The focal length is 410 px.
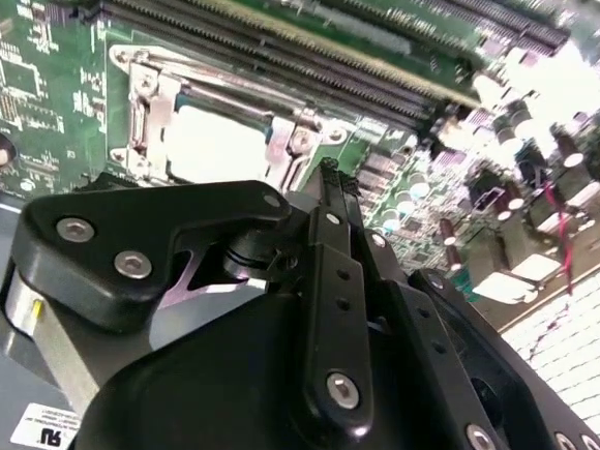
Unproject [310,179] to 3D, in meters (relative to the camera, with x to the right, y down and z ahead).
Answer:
(0.004, -0.017, 0.155)

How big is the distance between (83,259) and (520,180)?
0.179m

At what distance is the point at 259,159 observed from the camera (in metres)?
0.186

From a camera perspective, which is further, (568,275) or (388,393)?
(568,275)

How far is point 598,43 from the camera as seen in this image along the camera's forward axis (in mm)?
138

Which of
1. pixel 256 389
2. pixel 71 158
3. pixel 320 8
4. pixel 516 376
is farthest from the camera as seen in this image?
pixel 71 158

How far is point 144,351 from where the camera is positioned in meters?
0.071

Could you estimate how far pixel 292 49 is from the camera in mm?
150

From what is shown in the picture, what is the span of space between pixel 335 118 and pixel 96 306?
0.422 ft

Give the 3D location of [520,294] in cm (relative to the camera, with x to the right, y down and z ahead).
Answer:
(10.5, 3.3, 19.6)

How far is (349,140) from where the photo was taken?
180 mm

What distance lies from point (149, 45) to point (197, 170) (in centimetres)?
5.8

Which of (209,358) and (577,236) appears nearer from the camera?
(209,358)

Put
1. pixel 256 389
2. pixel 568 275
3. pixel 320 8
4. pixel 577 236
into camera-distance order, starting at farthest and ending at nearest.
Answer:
1. pixel 577 236
2. pixel 568 275
3. pixel 320 8
4. pixel 256 389

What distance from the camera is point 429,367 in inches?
2.97

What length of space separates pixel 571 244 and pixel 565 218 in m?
0.014

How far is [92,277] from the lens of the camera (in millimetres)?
66

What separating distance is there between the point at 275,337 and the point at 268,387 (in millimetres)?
11

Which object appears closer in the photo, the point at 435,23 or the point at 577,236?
the point at 435,23

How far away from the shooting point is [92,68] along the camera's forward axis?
0.558 feet

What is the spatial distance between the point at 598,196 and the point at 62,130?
0.242 meters

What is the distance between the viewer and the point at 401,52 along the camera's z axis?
0.128 metres

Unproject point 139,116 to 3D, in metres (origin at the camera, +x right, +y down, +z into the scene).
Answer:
(-0.071, -0.048, 0.178)
